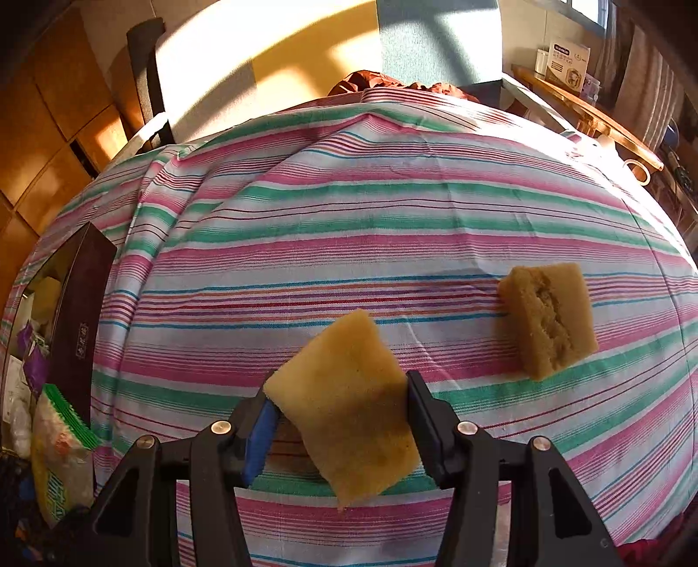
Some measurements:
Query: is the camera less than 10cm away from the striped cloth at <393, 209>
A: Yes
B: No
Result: B
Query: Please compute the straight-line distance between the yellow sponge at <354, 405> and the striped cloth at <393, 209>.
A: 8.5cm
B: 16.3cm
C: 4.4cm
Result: B
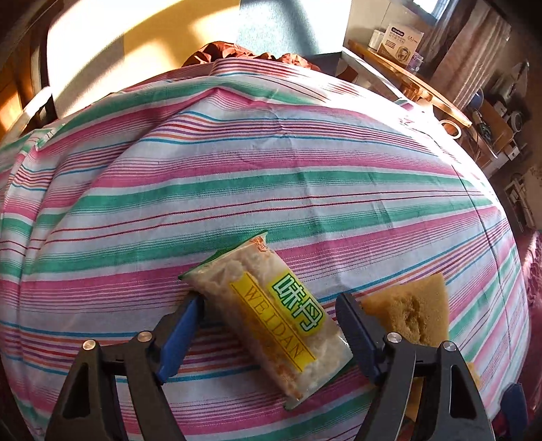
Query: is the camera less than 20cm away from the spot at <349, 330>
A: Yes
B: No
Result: A
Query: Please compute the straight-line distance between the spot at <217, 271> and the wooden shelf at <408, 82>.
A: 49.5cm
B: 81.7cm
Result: B
